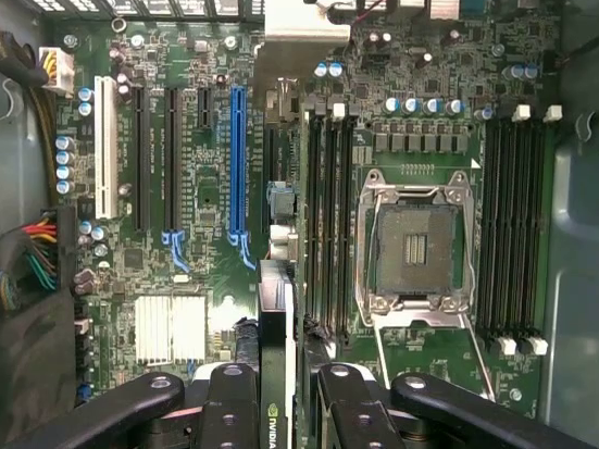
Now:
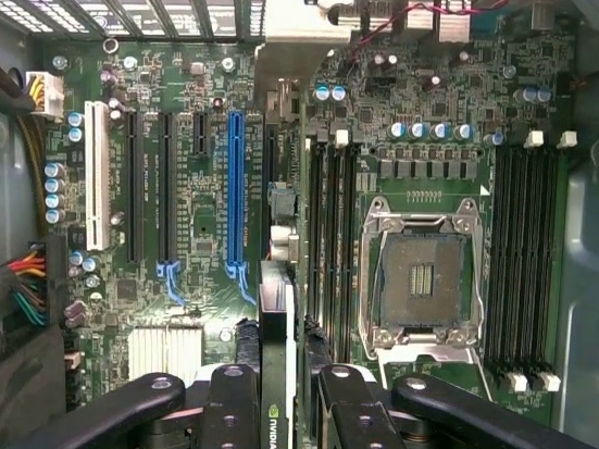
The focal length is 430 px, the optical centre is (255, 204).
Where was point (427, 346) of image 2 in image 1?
[421, 312]
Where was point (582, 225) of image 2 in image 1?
[568, 196]
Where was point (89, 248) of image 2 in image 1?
[98, 216]
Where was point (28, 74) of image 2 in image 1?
[41, 49]
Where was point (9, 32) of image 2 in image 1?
[23, 9]
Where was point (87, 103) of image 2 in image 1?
[97, 78]
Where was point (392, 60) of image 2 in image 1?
[387, 38]
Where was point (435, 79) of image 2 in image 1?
[427, 56]
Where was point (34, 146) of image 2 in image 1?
[45, 119]
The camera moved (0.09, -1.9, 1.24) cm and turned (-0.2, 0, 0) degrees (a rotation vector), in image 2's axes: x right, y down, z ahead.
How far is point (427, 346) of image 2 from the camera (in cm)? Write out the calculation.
In image 1: (421, 312)
Lens distortion: small
With the camera's turn undone = (421, 312) rotated by (0.2, 0, 0) degrees = (421, 310)
Shift in y = 310 - 346 = -36 px
Pixels from centre = 310 - 204 = 106 px
Depth = (focal length * move down - pixels from centre * move ahead) / shift = (430 * (-1.9) - 106 * 1.24) / (-36) = (-817 - 131.44) / (-36) = -948.44 / (-36) = 26.3 cm
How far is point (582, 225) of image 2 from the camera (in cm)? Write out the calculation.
In image 1: (568, 196)
Lens distortion: small
With the camera's turn undone = (568, 196) rotated by (0.2, 0, 0) degrees = (568, 194)
Shift in y = 194 - 225 = -31 px
Pixels from centre = 194 - 204 = -10 px
Depth = (focal length * move down - pixels from centre * move ahead) / shift = (430 * (-1.9) - (-10) * 1.24) / (-31) = (-817 - (-12.4)) / (-31) = -804.6 / (-31) = 26.0 cm
